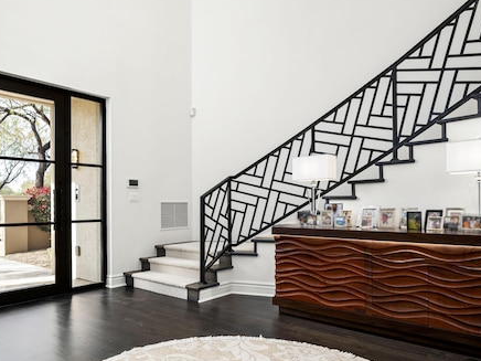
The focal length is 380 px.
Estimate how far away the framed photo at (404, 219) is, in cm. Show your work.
Opposite edges: (406, 207), (406, 229)
Physical size ≈ 20.5 cm
Size in the image = 229 − 207 = 22 px
Depth = focal length × physical size / size in the image = 380 × 20.5 / 22 = 354.1 cm
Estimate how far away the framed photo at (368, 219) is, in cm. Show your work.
Opposite edges: (369, 206), (369, 228)
Physical size ≈ 21.0 cm
Size in the image = 228 − 206 = 22 px
Depth = focal length × physical size / size in the image = 380 × 21.0 / 22 = 362.7 cm
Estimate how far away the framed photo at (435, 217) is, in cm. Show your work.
Opposite edges: (427, 209), (427, 231)
Physical size ≈ 18.6 cm
Size in the image = 231 − 209 = 22 px
Depth = focal length × physical size / size in the image = 380 × 18.6 / 22 = 321.3 cm
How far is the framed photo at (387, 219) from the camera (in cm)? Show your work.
Opposite edges: (387, 207), (387, 229)
Physical size ≈ 20.2 cm
Size in the image = 229 − 207 = 22 px
Depth = focal length × physical size / size in the image = 380 × 20.2 / 22 = 348.9 cm
